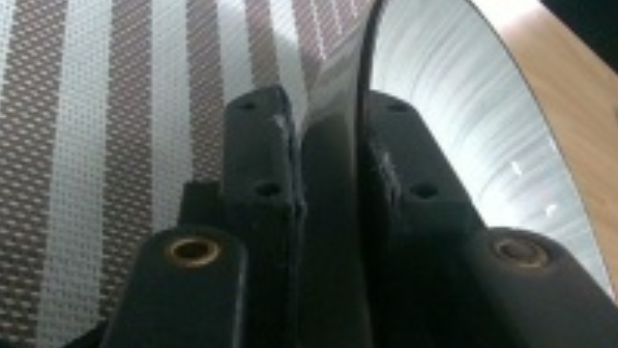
Estimate depth: point (1, 243). Report lengths in mm. No need to be exact.
Answer:
About 109 mm from the camera.
what is distance of point (7, 222) to the camera
Report lengths in mm. No need to be exact.
Answer:
It's about 112 mm away.
What is the distance between point (7, 222) and point (572, 100), measured point to point in mm? No need to be exact.
Answer:
It's about 408 mm.
